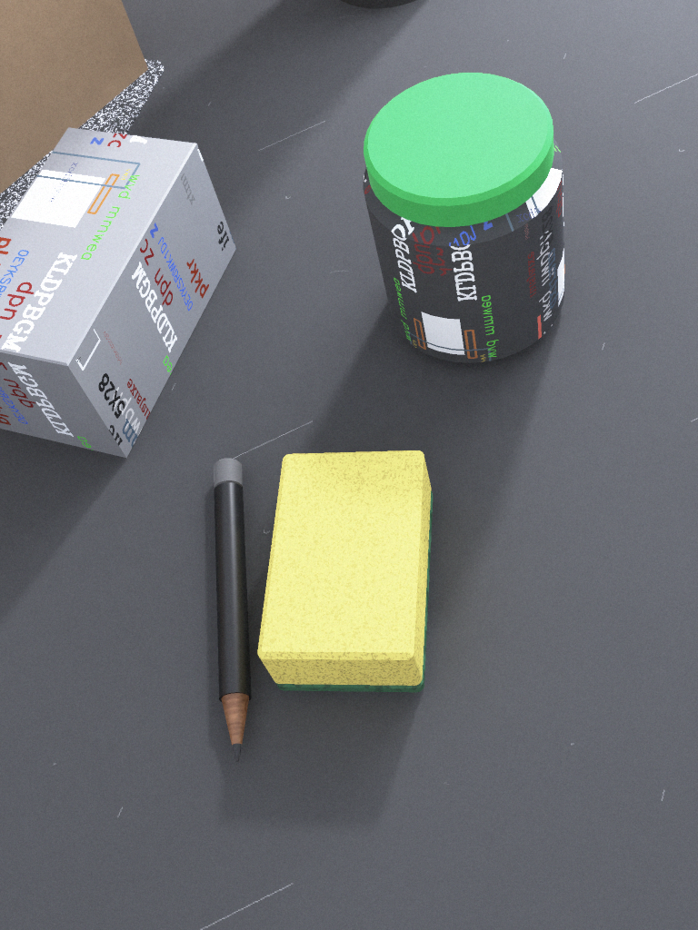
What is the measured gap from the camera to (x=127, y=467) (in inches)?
19.46

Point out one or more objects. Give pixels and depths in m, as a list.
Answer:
- box [104, 285]: 0.459 m
- jar [467, 215]: 0.414 m

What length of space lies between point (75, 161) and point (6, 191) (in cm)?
12.3

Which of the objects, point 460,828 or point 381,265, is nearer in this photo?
point 460,828

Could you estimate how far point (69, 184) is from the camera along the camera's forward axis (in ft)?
1.628

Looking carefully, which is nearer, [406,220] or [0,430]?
[406,220]

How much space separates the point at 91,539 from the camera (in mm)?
477

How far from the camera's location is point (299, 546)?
1.369ft

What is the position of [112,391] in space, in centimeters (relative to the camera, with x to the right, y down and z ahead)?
(-10.1, -3.1, 47.4)

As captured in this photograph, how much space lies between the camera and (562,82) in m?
0.578

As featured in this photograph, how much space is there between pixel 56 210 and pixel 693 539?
30.3 centimetres

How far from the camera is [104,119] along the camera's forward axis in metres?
0.627

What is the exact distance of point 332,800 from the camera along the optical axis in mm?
399

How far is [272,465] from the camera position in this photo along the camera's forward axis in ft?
1.579

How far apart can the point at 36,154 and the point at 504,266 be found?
12.14 inches

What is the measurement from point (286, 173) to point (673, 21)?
220 millimetres

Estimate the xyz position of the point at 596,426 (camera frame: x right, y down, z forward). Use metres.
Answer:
(0.103, -0.016, 0.463)

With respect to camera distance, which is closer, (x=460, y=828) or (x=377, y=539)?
(x=460, y=828)
